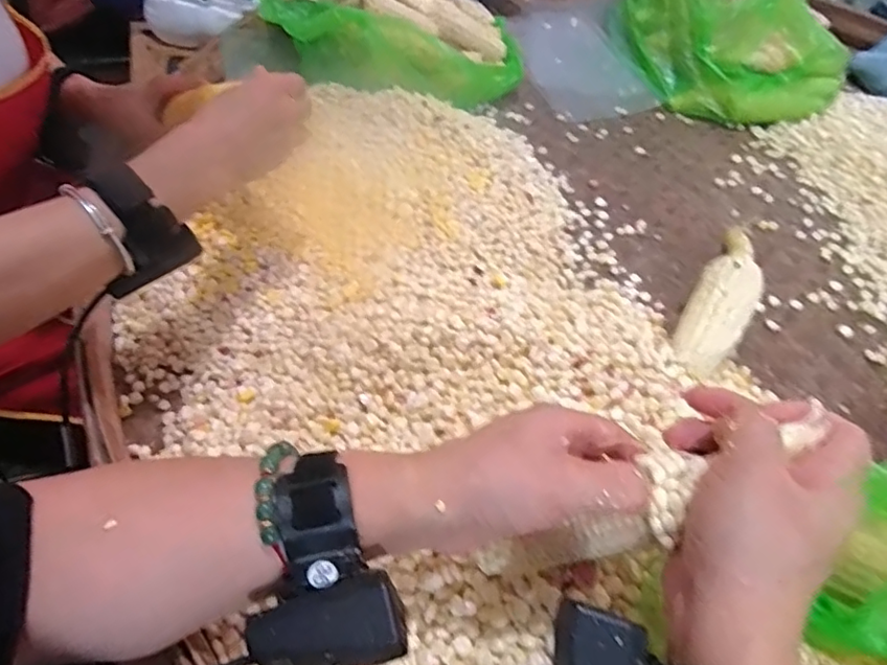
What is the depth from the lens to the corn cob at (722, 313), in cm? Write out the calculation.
Edge pixels: (752, 245), (688, 373)
Actual size parallel to the image plane ~ 12.7 cm
Apparent size = sqrt((752 - 688)**2 + (373 - 245)**2) = 143 px
Focal length ~ 590 px
Depth = focal length * actual size / apparent size = 590 * 12.7 / 143 = 52.4 cm
